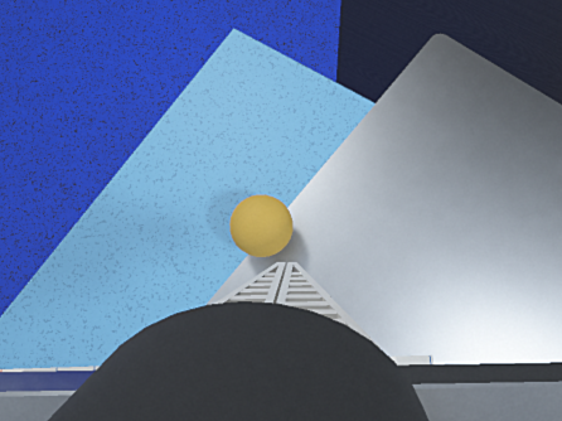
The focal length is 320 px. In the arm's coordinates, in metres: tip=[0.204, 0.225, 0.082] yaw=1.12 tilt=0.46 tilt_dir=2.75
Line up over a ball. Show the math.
Ball: at (261, 226)
Spot straight below the gripper: (303, 288)
Offset right in the picture ≈ -0.021 m
Offset up in the picture ≈ 0.035 m
Picture right, in the arm's axes = (cos(yaw), sin(yaw)) = (cos(1.12), sin(1.12)) = (0.436, 0.900)
Picture up, in the arm's axes = (-sin(yaw), cos(yaw)) = (-0.900, 0.436)
Move = offset right × picture right + offset up × picture up = -0.021 × (0.436, 0.900) + 0.035 × (-0.900, 0.436) = (-0.041, -0.004) m
New position = tip + move = (0.204, 0.225) + (-0.041, -0.004) = (0.163, 0.221) m
Distance to move = √((-0.041)² + (-0.004)²) = 0.041 m
Lined up before moving (within 0.02 m)? 0.041 ≥ 0.02, so no
